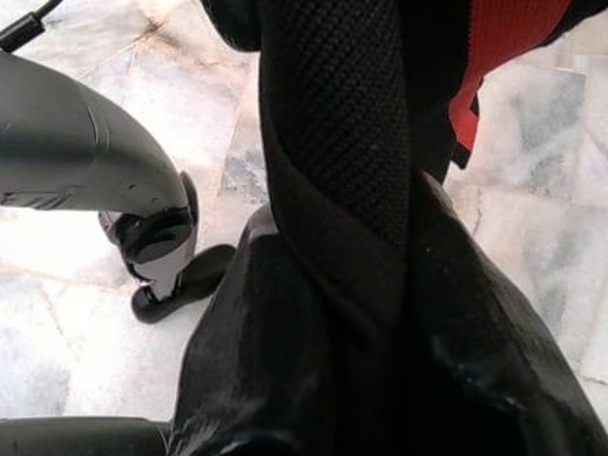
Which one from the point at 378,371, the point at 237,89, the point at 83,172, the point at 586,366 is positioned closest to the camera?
the point at 378,371

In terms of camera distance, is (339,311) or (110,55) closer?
(339,311)

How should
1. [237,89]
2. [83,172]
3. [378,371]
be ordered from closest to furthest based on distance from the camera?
1. [378,371]
2. [83,172]
3. [237,89]

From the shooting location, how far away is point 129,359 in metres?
0.87

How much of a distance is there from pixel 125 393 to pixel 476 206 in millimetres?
650

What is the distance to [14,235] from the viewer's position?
0.96 meters

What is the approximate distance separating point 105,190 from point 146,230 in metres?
0.12

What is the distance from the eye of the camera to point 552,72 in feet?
3.40

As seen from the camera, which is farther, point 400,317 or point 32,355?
point 32,355

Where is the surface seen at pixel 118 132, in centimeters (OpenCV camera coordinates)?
(-14.0, -7.2, 42.0)

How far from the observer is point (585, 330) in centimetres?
86.6

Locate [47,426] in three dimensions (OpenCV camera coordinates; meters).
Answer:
(-0.127, 0.098, 0.268)

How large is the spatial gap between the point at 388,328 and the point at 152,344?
0.88 m

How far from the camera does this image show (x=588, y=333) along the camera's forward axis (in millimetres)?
864

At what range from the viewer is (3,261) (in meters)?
0.95

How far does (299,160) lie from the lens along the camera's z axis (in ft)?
0.21

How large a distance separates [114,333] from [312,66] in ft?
2.97

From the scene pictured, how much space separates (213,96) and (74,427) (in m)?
0.85

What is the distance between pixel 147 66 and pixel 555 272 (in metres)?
0.83

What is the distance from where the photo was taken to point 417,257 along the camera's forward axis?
0.07 metres

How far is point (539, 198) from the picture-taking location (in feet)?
3.11

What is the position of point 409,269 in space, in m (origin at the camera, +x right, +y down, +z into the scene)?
(0.012, 0.005, 0.065)

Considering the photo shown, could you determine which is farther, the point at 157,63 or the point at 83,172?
the point at 157,63
